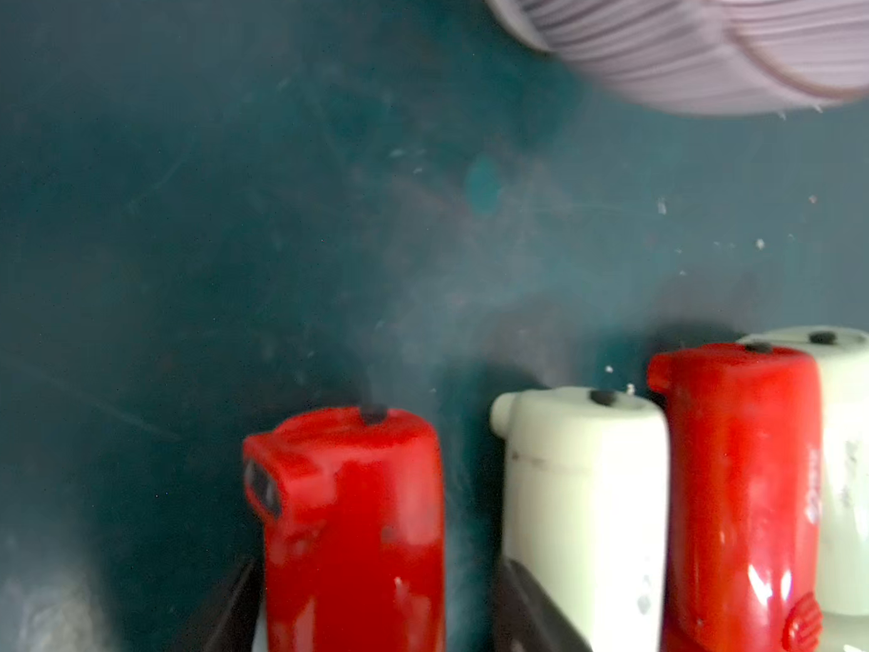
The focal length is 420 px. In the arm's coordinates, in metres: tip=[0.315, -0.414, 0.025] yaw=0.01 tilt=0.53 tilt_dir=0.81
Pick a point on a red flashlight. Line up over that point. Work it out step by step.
Red flashlight: at (342, 474)
Going straight down, the gripper lands at: (375, 583)
Error right in the image: about -0.014 m
Error up in the image: about 0.033 m
Image right, in the arm's axes = (cos(yaw), sin(yaw)) = (cos(0.01), sin(0.01)) = (1.000, 0.010)
Image up, in the arm's axes = (-sin(yaw), cos(yaw)) = (-0.010, 1.000)
Move = error right * image right + error up * image up = -0.014 * (1.000, 0.010) + 0.033 * (-0.010, 1.000) = (-0.014, 0.033) m
Target = tip + move = (0.315, -0.414) + (-0.014, 0.033) = (0.301, -0.381) m
Distance to move = sqrt((-0.014)^2 + 0.033^2) = 0.036 m
Lined up before moving (within 0.02 m)? 0.036 >= 0.02, so no
